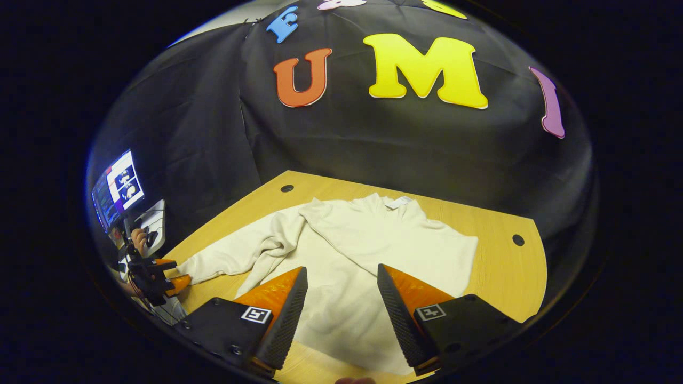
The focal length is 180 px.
camera depth of the cream sweatshirt at (368, 245): 16 inches
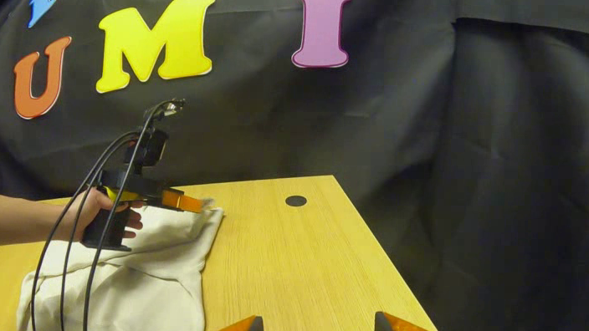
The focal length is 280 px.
camera depth of the garment at (141, 291): 15 inches
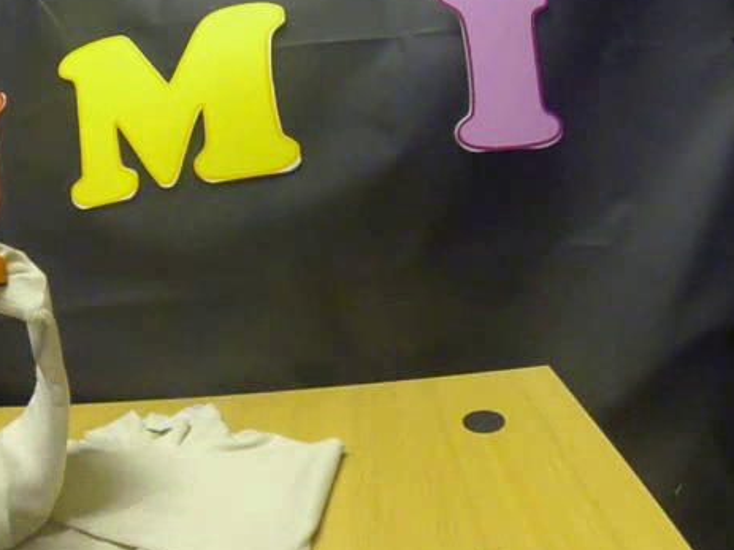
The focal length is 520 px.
camera depth of the garment at (149, 534): 17 inches
